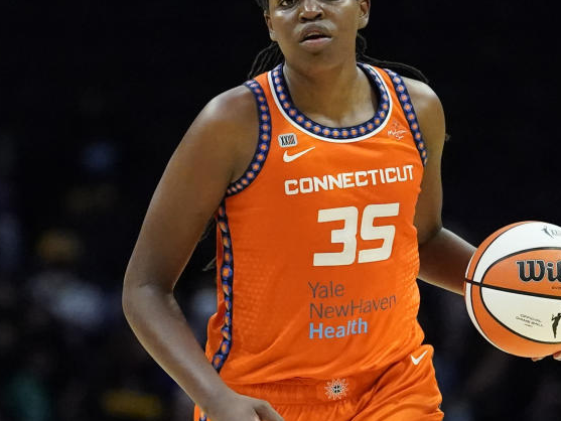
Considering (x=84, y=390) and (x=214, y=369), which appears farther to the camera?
(x=84, y=390)

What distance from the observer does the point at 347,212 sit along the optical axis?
7741mm

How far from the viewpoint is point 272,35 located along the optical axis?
315 inches

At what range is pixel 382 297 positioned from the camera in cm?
789

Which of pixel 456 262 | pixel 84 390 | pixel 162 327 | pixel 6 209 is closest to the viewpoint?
pixel 162 327

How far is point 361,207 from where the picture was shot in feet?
25.5

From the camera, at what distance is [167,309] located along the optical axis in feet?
24.8

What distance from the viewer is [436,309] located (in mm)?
21886

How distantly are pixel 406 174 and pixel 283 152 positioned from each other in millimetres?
438

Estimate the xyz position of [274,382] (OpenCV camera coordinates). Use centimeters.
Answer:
(-2, 47, 782)

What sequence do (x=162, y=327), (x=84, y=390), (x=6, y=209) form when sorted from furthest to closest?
(x=6, y=209), (x=84, y=390), (x=162, y=327)

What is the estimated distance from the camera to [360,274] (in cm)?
780

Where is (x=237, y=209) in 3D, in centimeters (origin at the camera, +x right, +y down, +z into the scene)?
(-12, 0, 780)

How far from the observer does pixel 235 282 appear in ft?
26.1

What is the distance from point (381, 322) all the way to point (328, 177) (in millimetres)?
455

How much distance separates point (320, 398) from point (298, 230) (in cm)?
47

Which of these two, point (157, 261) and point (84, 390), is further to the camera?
point (84, 390)

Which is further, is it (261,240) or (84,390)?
(84,390)

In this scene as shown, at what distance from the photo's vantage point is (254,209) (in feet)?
25.4

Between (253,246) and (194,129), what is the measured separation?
1.33 feet

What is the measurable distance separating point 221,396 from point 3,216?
18.3 m

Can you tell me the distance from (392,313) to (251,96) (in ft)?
2.40

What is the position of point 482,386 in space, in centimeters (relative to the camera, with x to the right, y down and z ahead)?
(144, 125, 2007)
